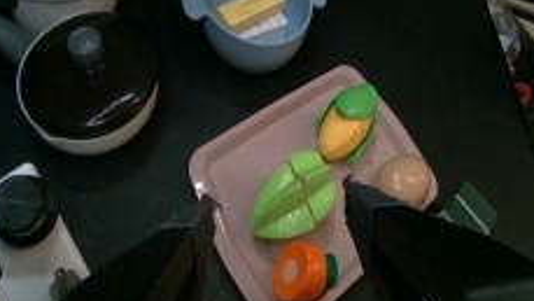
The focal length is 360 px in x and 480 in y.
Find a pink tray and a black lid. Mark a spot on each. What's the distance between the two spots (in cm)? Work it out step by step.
Pink tray: pixel (234, 166), depth ≈ 36.6 cm
Black lid: pixel (89, 75), depth ≈ 33.8 cm
Offset across the image ≈ 14.8 cm
Depth offset = 36.6 - 33.8 = 2.8 cm
Distance = sqrt(offset across the image^2 + depth offset^2) = sqrt(14.8^2 + 2.8^2) = 15.1 cm
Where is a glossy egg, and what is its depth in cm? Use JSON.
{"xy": [406, 176], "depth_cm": 37.4}
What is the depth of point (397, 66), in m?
0.498
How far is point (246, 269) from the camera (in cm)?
30.5
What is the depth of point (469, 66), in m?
0.533
